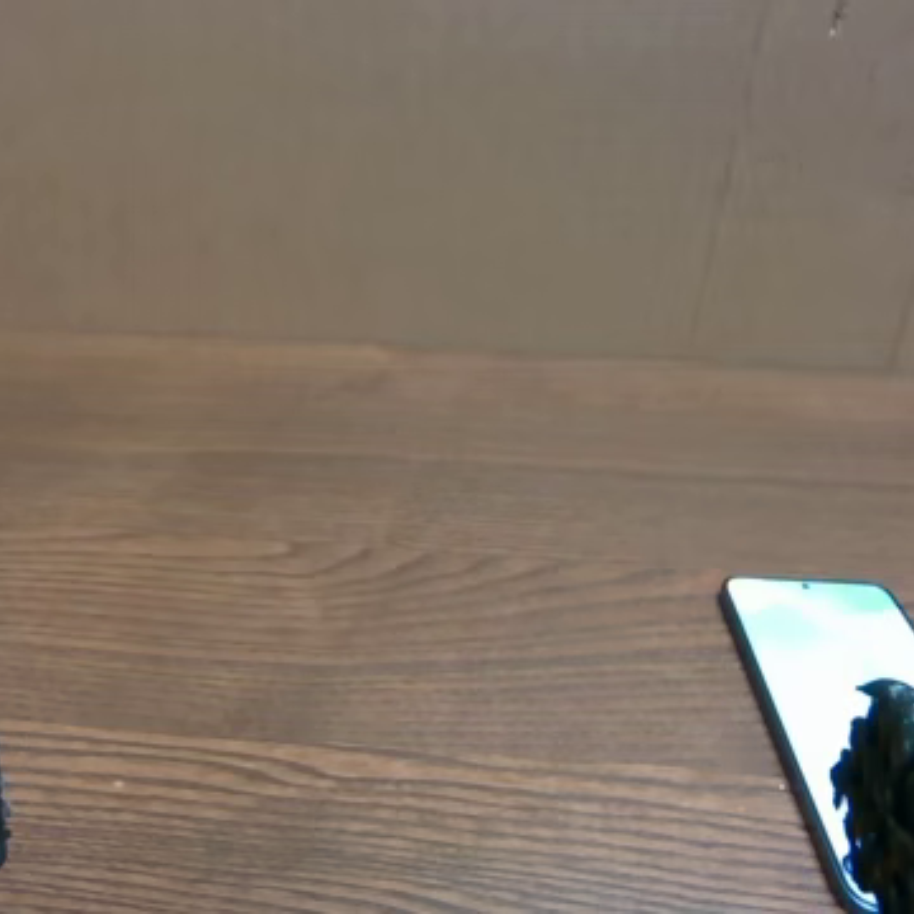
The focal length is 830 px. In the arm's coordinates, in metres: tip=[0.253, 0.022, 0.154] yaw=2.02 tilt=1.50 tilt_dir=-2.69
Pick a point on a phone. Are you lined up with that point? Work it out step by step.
Phone: pixel (821, 666)
Where the gripper would land if lowered vertically: below the picture
Error right in the picture ~ 0.173 m
Error up in the picture ~ 0.174 m
Picture right, in the arm's axes = (cos(yaw), sin(yaw)) = (cos(2.02), sin(2.02)) = (-0.434, 0.901)
Picture up, in the arm's axes = (-sin(yaw), cos(yaw)) = (-0.901, -0.434)
Move = error right * picture right + error up * picture up = 0.173 * (-0.434, 0.901) + 0.174 * (-0.901, -0.434) = (-0.232, 0.080) m
Goal = tip + move = (0.253, 0.022) + (-0.232, 0.080) = (0.021, 0.102) m
Distance to move = sqrt((-0.232)**2 + 0.080**2) = 0.245 m
Lined up (within 0.02 m)? 0.245 >= 0.02, so no
